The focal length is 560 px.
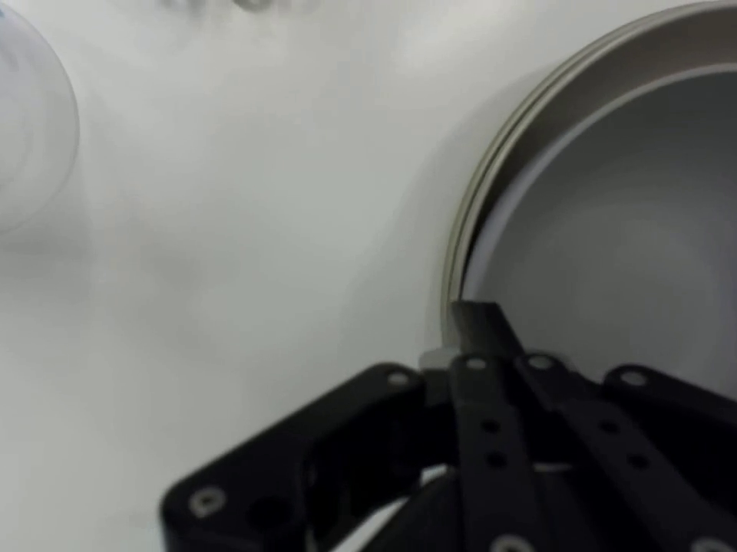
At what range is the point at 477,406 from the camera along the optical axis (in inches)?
4.05

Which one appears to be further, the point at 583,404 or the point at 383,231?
the point at 383,231

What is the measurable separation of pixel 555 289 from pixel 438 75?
0.105 m

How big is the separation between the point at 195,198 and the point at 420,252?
0.319 ft

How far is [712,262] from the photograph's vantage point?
0.256 metres

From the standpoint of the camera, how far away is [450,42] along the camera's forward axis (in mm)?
231

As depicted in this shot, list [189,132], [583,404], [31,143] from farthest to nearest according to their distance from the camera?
[189,132] > [31,143] > [583,404]

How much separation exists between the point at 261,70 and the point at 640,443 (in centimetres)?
19.2

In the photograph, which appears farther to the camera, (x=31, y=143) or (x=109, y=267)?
(x=109, y=267)

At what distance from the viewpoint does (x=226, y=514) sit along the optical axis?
84mm

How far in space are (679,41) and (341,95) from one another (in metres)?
0.123

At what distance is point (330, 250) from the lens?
0.242 metres

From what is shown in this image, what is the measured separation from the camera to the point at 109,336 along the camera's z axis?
9.37 inches

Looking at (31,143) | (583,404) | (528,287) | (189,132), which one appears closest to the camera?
(583,404)

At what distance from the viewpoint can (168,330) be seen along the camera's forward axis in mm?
241

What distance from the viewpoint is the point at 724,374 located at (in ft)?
0.869

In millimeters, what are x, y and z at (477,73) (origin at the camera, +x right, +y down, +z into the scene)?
(46, -85, 235)

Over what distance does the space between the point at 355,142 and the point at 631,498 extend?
183 mm

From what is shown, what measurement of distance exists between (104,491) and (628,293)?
0.252 meters

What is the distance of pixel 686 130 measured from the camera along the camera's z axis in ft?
0.738

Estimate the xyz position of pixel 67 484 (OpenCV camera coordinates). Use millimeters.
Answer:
(-132, 92, 249)

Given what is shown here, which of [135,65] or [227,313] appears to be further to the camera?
[227,313]

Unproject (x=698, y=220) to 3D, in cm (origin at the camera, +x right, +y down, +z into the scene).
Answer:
(14.8, -2.5, 25.0)
